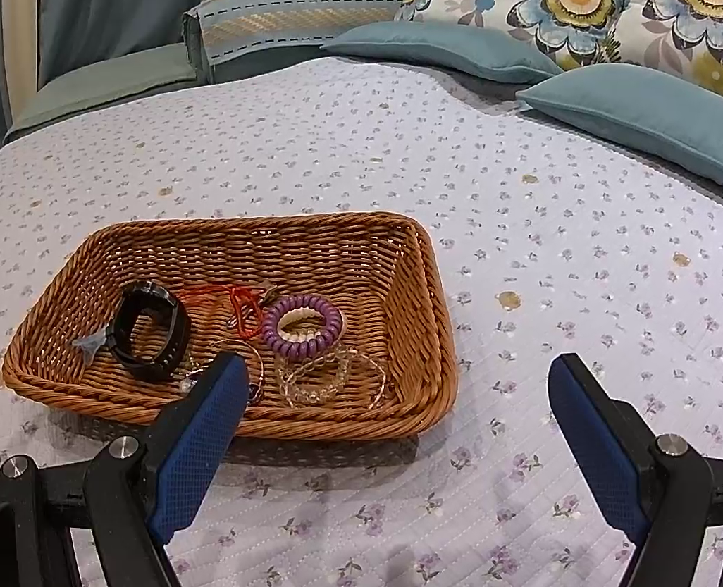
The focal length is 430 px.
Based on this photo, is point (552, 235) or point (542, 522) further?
point (552, 235)

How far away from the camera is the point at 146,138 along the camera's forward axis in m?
0.683

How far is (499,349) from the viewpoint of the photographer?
0.980 ft

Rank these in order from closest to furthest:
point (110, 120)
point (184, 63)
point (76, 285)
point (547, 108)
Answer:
point (76, 285), point (547, 108), point (110, 120), point (184, 63)

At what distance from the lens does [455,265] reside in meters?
0.380

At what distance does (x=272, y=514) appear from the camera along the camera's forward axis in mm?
216

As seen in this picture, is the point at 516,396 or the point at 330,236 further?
the point at 330,236

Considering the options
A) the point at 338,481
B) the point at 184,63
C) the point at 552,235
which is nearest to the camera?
the point at 338,481

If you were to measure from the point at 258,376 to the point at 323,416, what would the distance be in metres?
0.090

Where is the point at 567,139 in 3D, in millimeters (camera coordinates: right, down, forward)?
(325, -238, 596)

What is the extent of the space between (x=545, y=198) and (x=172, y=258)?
0.421m

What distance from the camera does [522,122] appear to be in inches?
25.97

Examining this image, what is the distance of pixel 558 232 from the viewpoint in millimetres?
437

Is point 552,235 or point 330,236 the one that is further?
point 552,235

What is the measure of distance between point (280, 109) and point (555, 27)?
62.6cm

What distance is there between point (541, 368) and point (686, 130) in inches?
18.92

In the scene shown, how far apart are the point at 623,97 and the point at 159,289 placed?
2.260 ft

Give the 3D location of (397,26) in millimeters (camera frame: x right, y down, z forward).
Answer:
(77, -654, 916)

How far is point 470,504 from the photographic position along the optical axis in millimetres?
211

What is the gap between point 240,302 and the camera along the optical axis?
32.6cm

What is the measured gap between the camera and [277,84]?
36.35 inches

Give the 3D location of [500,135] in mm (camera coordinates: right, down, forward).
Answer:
(217, -246, 620)

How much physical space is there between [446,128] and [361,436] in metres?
0.588
